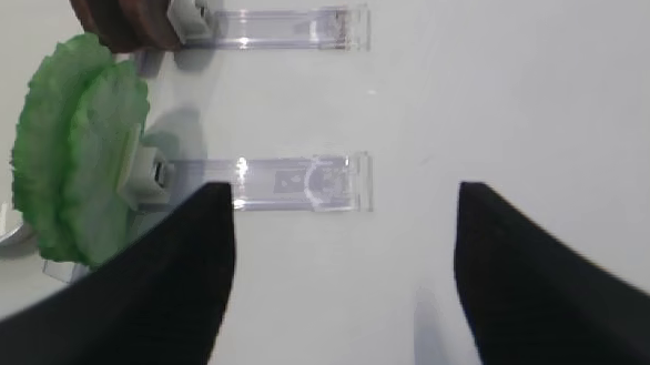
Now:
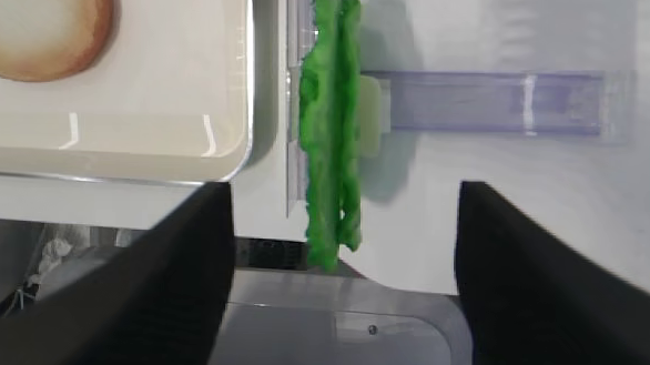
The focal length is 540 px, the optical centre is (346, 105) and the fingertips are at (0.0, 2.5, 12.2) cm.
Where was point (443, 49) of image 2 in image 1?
[226, 146]
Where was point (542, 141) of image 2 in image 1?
[302, 217]
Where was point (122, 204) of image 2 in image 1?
out of view
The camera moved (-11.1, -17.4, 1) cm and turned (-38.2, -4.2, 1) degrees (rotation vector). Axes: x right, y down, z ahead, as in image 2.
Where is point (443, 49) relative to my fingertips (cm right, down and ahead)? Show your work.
Match in image 1: (226, 146)
Lens distortion: small
With the camera's turn undone = (226, 146) rotated by (38.2, 4.2, -1) degrees = (246, -252)
Disparity in y = -252 - 49 = -301 px
Pixels from centre = -252 - 105 = -357 px
Depth = (focal length * move down - pixels from centre * move ahead) / disparity = (540 * (-17.4) - (-357) * 1) / (-301) = (-9396 - (-357)) / (-301) = -9039 / (-301) = 30.0 cm
Right of the camera = (x - centre x) * depth / focal length = (443 - 346) * 30.0 / 540 = 5.4 cm
Down from the camera = (y - centre y) * depth / focal length = (49 - 105) * 30.0 / 540 = -3.1 cm
Offset = (right, down, depth) - fingertips = (5.4, -3.1, 30.0) - (0.0, 2.5, 12.2) = (5.4, -5.6, 17.8) cm
Is that point where the fingertips would close? no
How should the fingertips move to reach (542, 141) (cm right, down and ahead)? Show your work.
Match in image 1: (302, 217)
Lens distortion: small
With the camera's turn undone = (302, 217) rotated by (38.2, 4.2, -1) degrees = (340, -163)
Disparity in y = -163 - 141 = -304 px
Pixels from centre = -163 - 105 = -268 px
Depth = (focal length * move down - pixels from centre * move ahead) / disparity = (540 * (-17.4) - (-268) * 1) / (-304) = (-9396 - (-268)) / (-304) = -9128 / (-304) = 30.0 cm
Right of the camera = (x - centre x) * depth / focal length = (542 - 346) * 30.0 / 540 = 10.9 cm
Down from the camera = (y - centre y) * depth / focal length = (141 - 105) * 30.0 / 540 = 2.0 cm
Offset = (right, down, depth) - fingertips = (10.9, 2.0, 30.0) - (0.0, 2.5, 12.2) = (10.9, -0.5, 17.8) cm
Is that point where the fingertips would close? no
